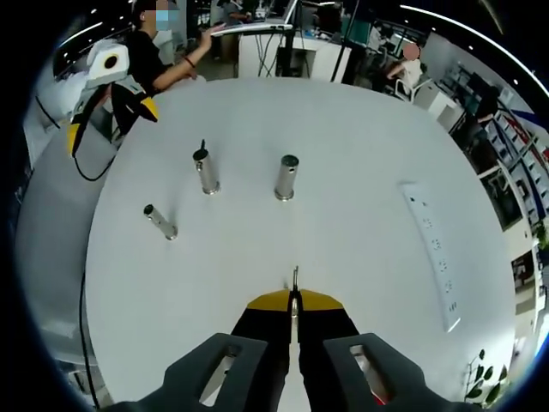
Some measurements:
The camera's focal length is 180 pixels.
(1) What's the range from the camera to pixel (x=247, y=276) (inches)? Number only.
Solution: 7.5
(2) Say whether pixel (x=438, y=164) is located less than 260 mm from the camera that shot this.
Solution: No
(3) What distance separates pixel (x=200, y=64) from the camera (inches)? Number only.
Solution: 94.9
